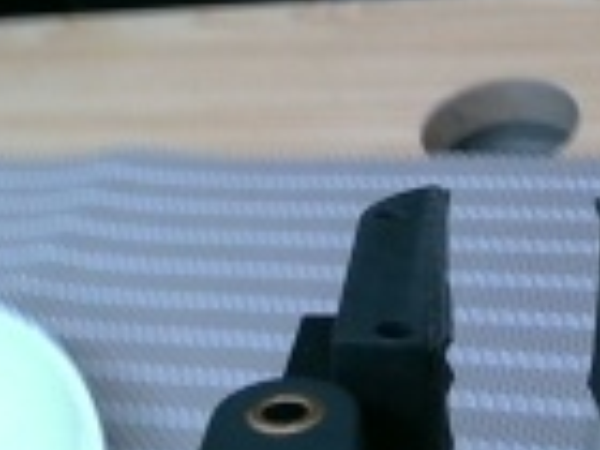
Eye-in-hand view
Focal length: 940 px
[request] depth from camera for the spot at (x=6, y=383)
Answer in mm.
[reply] 244 mm
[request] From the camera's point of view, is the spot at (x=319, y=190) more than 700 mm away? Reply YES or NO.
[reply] NO
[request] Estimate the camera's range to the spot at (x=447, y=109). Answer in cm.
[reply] 30.0 cm
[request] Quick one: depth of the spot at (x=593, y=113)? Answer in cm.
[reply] 27.7 cm
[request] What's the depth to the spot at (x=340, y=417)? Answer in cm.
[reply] 6.9 cm
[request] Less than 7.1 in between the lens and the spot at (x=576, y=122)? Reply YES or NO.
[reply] NO
